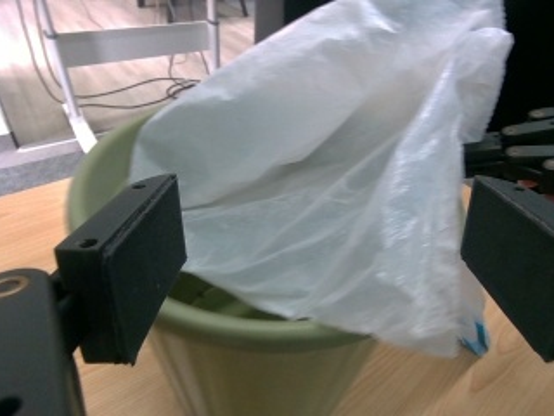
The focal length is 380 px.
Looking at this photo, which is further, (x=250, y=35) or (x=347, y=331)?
(x=250, y=35)

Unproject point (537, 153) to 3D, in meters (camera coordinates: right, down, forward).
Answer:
(0.153, -0.032, 0.209)

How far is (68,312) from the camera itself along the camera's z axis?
2.73 inches

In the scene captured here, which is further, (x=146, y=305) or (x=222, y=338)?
(x=222, y=338)

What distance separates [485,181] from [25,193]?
546 mm

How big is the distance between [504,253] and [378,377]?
283 millimetres

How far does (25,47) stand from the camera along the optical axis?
97.13 inches

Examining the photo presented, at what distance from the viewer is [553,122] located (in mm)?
223

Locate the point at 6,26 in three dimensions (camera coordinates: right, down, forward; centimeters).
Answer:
(-187.7, -126.0, 273.3)

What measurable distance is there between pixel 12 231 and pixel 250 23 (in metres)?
3.229

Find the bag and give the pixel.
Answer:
(324, 174)

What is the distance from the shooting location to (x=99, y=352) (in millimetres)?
77

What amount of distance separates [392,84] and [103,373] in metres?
0.317

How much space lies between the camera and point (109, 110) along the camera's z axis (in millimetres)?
1950

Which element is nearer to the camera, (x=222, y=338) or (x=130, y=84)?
(x=222, y=338)

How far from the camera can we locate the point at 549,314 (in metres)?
0.071

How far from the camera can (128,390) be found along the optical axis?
313 millimetres

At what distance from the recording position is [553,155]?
8.06 inches
